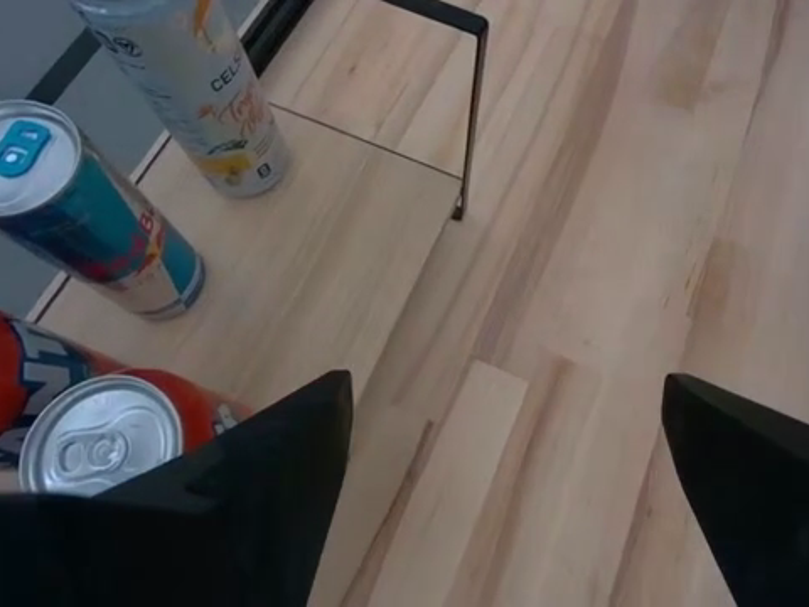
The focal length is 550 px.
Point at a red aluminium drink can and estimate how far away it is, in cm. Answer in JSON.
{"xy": [137, 415], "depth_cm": 19.4}
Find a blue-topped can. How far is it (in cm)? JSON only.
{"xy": [24, 176], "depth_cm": 20.9}
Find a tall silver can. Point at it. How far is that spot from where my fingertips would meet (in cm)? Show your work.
Where the fingertips would meet: pixel (522, 404), depth ≈ 11.0 cm
Tall silver can: pixel (171, 41), depth ≈ 23.4 cm
Forward = object depth - fingertip depth = 23.4 - 11.0 = 12.4 cm
Right of the fingertips ≈ -14.1 cm
Down from the fingertips ≈ -13.5 cm
Total distance = sqrt(forward^2 + right^2 + down^2) = sqrt(12.4^2 + (-14.1)^2 + (-13.5)^2) = 23.1 cm
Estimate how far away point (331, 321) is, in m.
0.335
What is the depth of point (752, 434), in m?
0.081
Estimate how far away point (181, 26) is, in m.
0.231
